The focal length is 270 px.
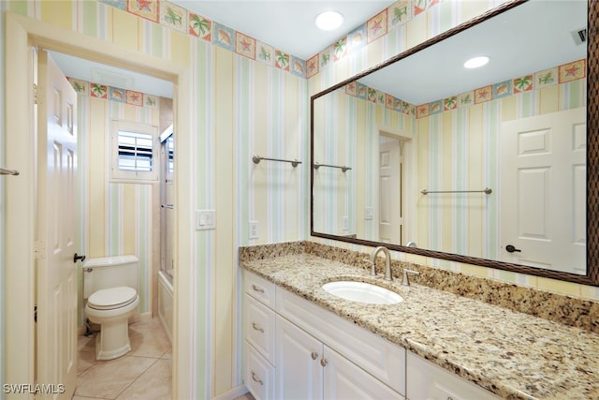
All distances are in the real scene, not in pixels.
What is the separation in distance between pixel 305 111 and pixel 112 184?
6.82 feet

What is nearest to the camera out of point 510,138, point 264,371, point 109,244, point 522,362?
point 522,362

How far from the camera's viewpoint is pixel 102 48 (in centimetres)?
132

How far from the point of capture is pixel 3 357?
3.65ft

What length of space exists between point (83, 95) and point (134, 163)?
740 millimetres

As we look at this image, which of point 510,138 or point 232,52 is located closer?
point 510,138

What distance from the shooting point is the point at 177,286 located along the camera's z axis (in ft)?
5.07

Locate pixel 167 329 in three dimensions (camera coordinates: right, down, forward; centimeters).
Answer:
(-122, 119, 248)

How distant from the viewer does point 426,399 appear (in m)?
0.78

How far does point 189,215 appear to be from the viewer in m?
1.55

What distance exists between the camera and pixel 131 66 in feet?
4.68

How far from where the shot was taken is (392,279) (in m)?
1.40

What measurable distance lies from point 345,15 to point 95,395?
9.29 feet

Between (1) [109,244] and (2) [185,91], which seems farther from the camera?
(1) [109,244]

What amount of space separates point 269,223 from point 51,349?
1.30 m

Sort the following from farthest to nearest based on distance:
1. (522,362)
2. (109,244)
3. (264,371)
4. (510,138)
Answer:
(109,244)
(264,371)
(510,138)
(522,362)

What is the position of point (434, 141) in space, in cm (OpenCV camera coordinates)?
(67, -29, 133)

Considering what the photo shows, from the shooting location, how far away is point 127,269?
2586 mm

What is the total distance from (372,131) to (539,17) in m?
0.83

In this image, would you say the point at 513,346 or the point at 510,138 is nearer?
the point at 513,346

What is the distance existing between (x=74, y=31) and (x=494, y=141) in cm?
194

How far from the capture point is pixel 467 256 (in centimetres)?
118

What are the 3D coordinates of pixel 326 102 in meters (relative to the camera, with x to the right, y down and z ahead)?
(0.19, -0.70, 1.92)
